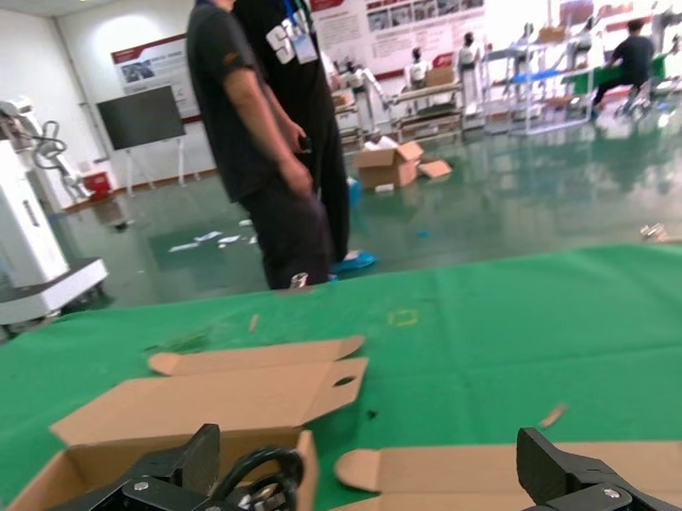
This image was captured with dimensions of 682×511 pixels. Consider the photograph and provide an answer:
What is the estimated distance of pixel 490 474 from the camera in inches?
13.13

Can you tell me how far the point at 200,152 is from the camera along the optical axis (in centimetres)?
645.8

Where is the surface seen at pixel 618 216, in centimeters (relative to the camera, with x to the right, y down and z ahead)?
(176.1, -26.6, 264.5)

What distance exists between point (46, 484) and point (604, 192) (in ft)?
11.69

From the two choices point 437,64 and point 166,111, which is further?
point 166,111

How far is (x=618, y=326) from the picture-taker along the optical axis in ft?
1.57

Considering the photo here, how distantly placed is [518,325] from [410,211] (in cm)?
306.8

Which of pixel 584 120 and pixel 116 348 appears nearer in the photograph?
pixel 116 348

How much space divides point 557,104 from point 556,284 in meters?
5.79

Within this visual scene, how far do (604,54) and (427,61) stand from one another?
2.12 meters

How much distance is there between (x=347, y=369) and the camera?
47.6 centimetres

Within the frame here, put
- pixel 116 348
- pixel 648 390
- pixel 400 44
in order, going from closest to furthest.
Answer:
pixel 648 390, pixel 116 348, pixel 400 44

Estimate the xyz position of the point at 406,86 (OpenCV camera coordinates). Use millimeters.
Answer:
(860, -2332, 5653)

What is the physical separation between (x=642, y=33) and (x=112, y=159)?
7345mm

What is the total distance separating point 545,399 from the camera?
39.9 cm

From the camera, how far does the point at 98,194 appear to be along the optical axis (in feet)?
21.00

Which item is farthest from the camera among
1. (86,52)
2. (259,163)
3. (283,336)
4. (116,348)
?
(86,52)

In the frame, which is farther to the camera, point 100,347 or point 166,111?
point 166,111

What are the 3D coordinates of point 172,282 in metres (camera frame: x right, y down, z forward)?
(-1.227, 0.176, 2.987)

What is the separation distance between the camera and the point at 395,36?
5.44 meters

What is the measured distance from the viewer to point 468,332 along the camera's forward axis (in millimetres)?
527

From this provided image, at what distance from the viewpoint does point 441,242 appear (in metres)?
2.79

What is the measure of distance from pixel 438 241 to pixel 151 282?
2.09 meters
